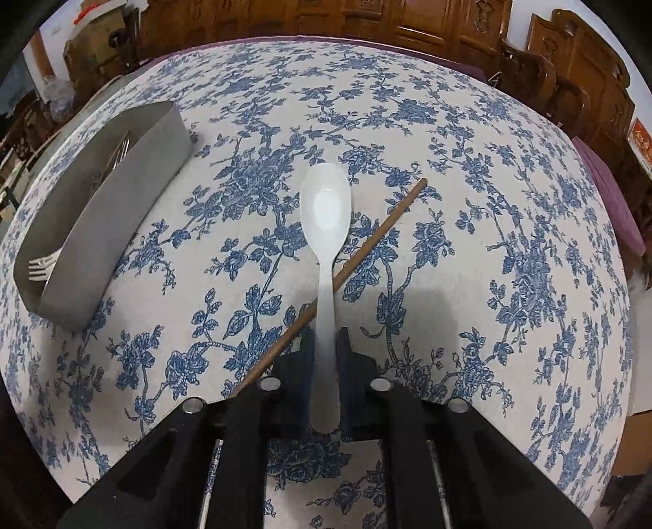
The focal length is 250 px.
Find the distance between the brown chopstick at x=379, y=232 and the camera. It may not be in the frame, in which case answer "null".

~154 millimetres

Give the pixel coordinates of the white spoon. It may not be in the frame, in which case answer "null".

x=326, y=212

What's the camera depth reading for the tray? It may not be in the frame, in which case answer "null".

~132 millimetres

